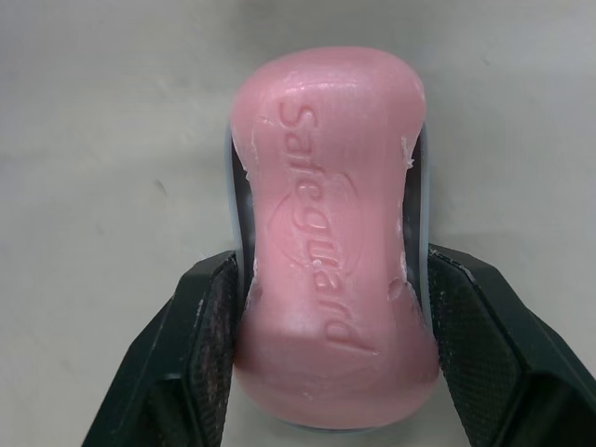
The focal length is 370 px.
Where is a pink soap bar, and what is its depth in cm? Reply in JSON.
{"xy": [331, 224], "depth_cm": 7.9}
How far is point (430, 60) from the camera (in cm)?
11.5
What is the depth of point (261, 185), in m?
0.084
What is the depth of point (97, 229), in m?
0.108
